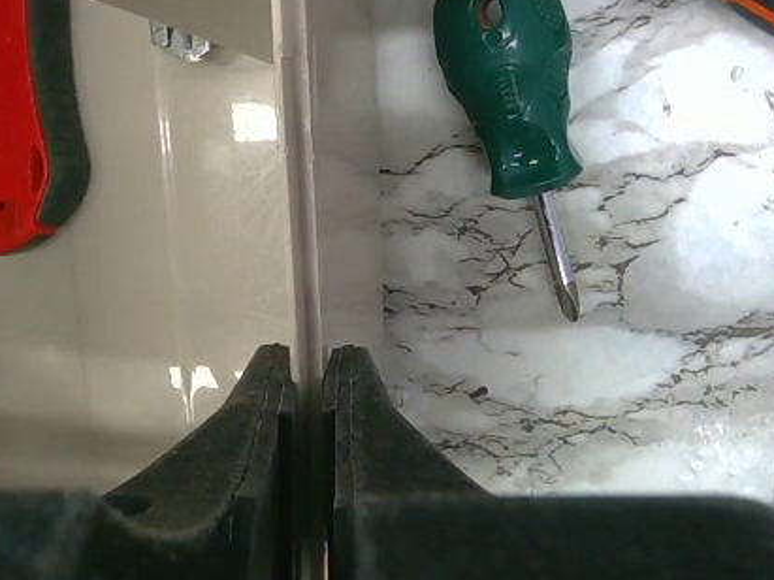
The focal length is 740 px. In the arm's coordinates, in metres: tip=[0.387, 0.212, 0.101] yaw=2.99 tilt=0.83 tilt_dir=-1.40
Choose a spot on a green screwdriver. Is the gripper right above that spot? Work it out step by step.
Green screwdriver: at (501, 27)
Where the gripper would land: (420, 305)
Gap right in the image ~ 0.029 m
Gap up in the image ~ 0.074 m
Image right, in the arm's axes = (cos(yaw), sin(yaw)) = (cos(2.99), sin(2.99)) = (-0.989, 0.151)
Image up, in the arm's axes = (-sin(yaw), cos(yaw)) = (-0.151, -0.989)
Move = gap right * image right + gap up * image up = 0.029 * (-0.989, 0.151) + 0.074 * (-0.151, -0.989) = (-0.040, -0.069) m
Target = tip + move = (0.387, 0.212) + (-0.040, -0.069) = (0.347, 0.143) m
Length of the move = sqrt((-0.040)**2 + (-0.069)**2) = 0.080 m
Lined up (within 0.02 m)? 0.080 >= 0.02, so no
